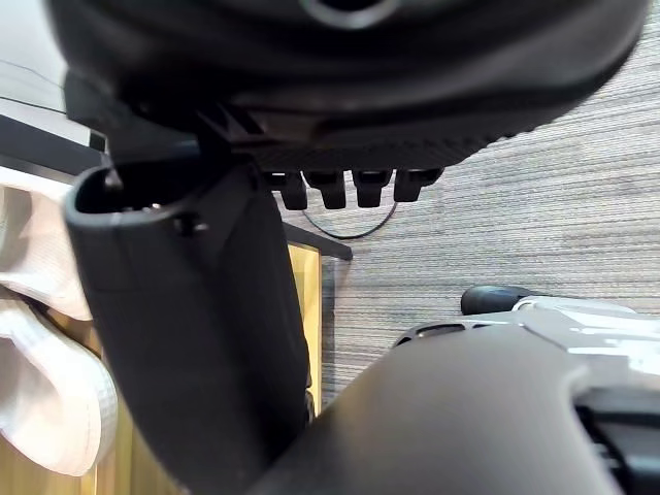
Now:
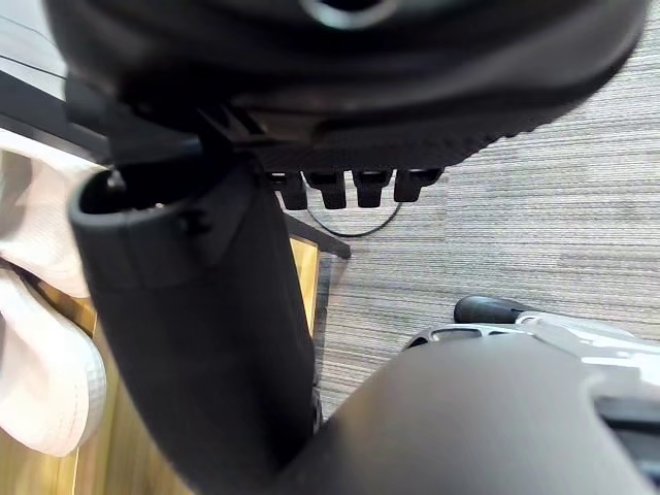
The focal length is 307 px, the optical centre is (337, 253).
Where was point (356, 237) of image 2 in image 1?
[356, 238]
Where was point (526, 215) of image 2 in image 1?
[524, 199]
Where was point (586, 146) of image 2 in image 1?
[578, 125]
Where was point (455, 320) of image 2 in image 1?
[462, 312]
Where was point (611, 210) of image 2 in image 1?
[609, 187]
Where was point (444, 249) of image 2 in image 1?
[445, 241]
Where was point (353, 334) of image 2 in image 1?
[362, 335]
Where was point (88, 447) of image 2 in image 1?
[105, 464]
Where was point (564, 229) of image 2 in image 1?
[564, 210]
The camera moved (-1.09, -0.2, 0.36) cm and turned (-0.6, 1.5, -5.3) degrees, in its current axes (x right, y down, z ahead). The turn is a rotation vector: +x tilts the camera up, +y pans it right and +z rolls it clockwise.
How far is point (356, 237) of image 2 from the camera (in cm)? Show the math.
Match in image 1: (356, 238)
Lens distortion: small
Without the rotation = (356, 238) rotated by (0.6, -1.5, 5.3) degrees = (349, 236)
Parallax in x = 349 − 356 = -7 px, too small to triangulate
Depth ≈ 61.0 cm
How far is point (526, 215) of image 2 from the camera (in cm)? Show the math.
Match in image 1: (524, 199)
Lens distortion: small
Without the rotation = (524, 199) rotated by (0.6, -1.5, 5.3) degrees = (518, 213)
Parallax in x = 518 − 526 = -8 px, too small to triangulate
Depth ≈ 49.9 cm
